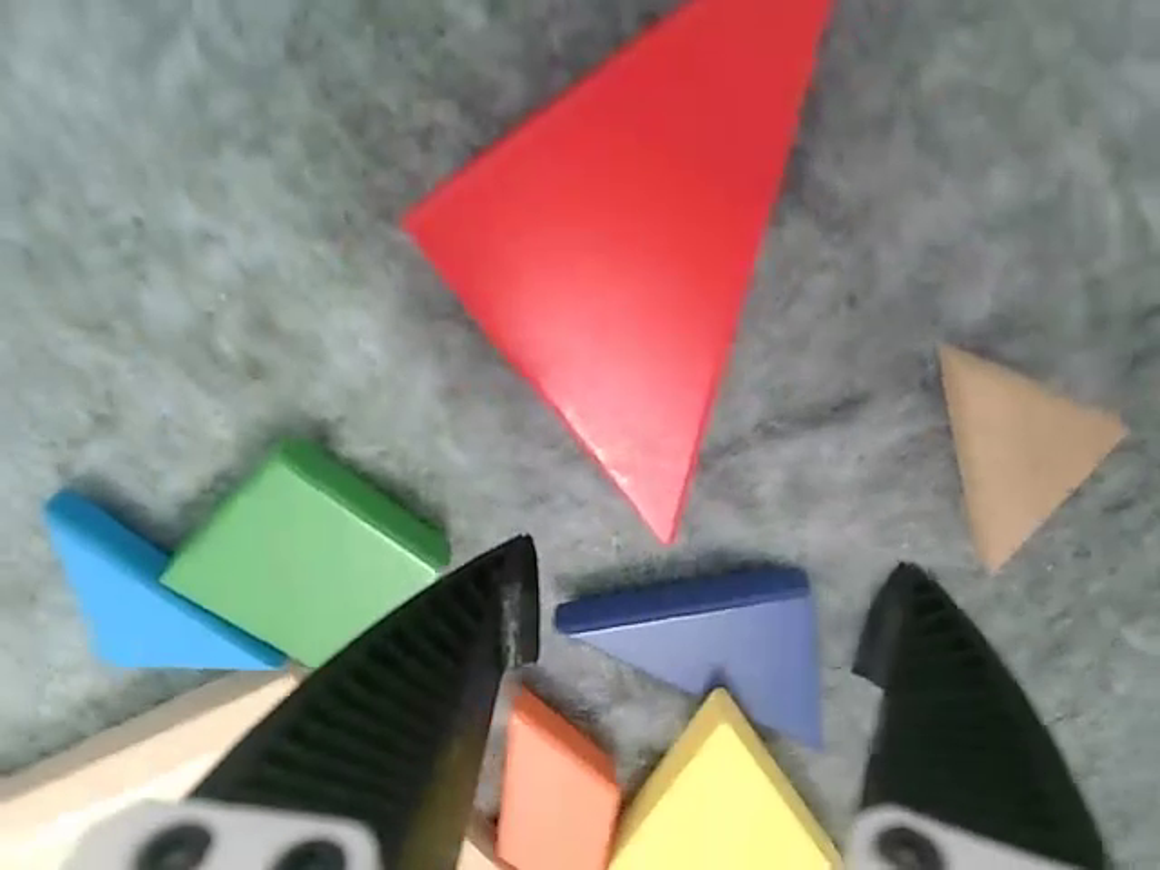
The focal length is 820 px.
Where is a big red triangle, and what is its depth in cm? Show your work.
Location: (628, 274)
Edges: (446, 181), (753, 273)
Span in pixels = √((753 - 446)² + (273 - 181)²) = 320 px
True span ≈ 4.5 cm
Depth = focal length · true span / span in pixels = 820 · 4.5 / 320 = 11.5 cm
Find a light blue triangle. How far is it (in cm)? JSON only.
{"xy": [111, 588], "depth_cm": 14.2}
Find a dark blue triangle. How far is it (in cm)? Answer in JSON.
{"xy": [700, 633], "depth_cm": 15.7}
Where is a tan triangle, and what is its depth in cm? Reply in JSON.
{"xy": [1023, 446], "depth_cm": 13.4}
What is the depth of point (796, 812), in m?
0.18
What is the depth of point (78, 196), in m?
0.12
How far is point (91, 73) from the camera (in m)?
0.11
